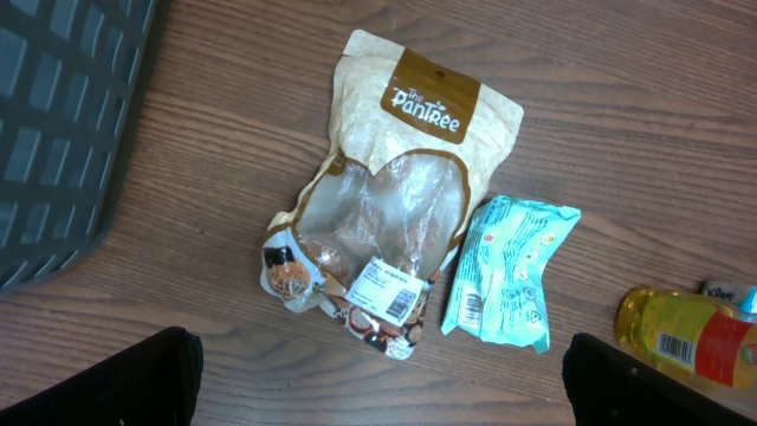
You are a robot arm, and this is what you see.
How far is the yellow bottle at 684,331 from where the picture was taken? 27.0 cm
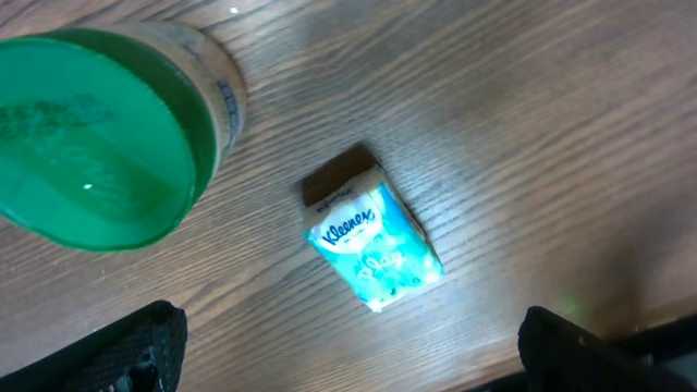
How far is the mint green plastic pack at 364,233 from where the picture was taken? 18.4 cm
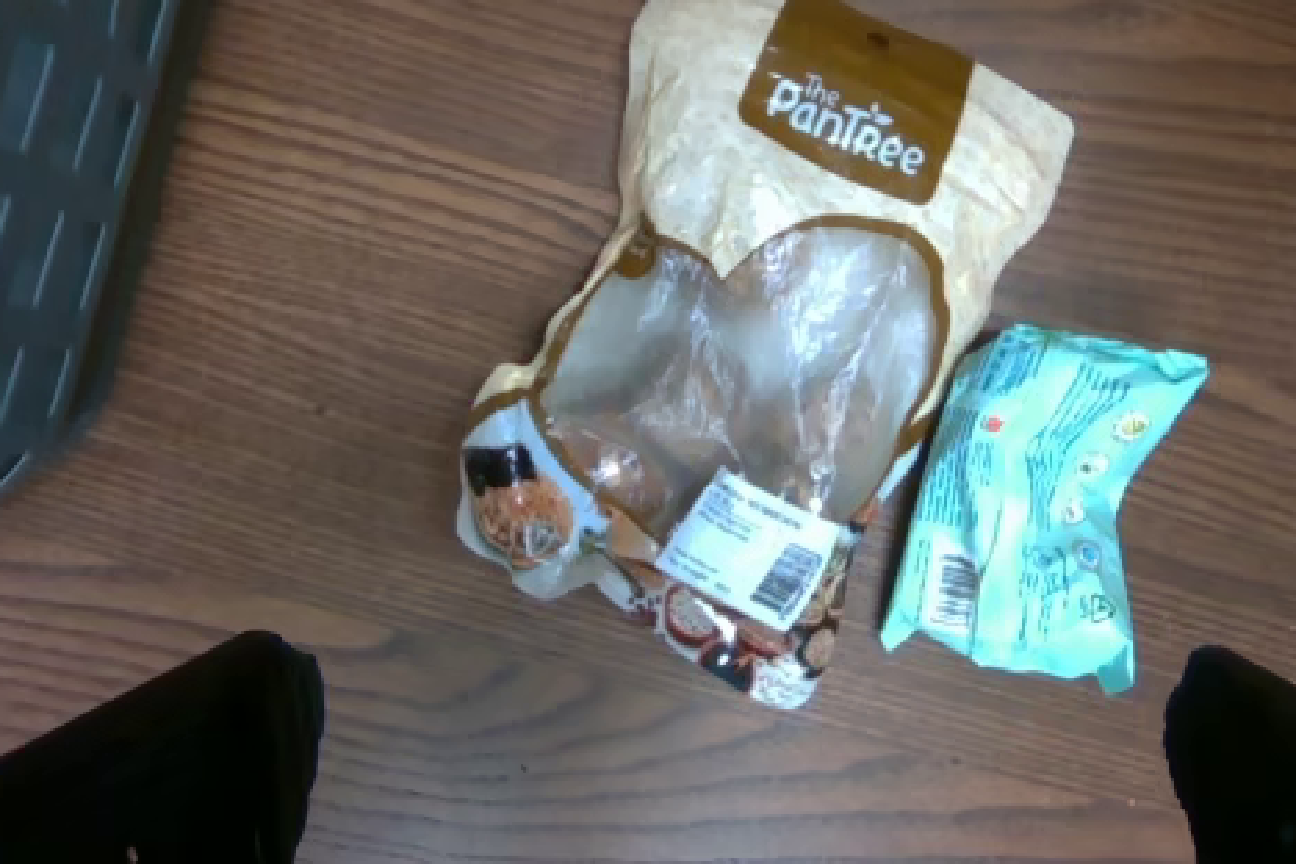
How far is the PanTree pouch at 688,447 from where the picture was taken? 27.7 cm
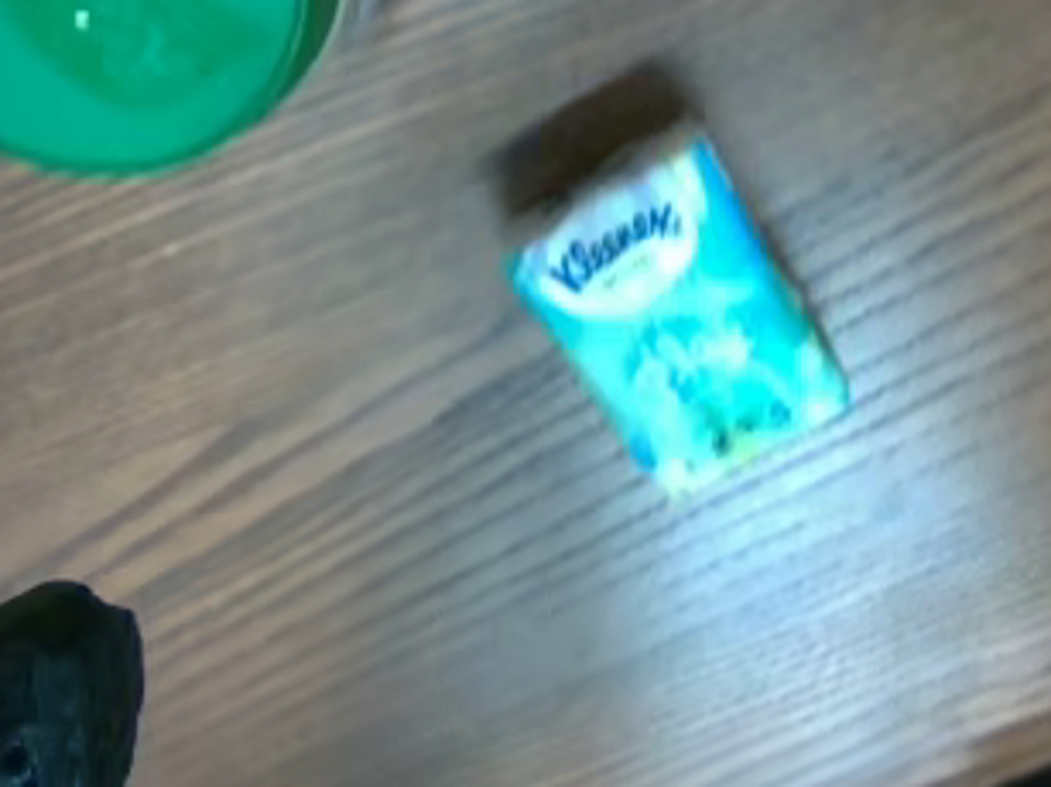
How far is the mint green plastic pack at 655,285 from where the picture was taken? 23.9 cm
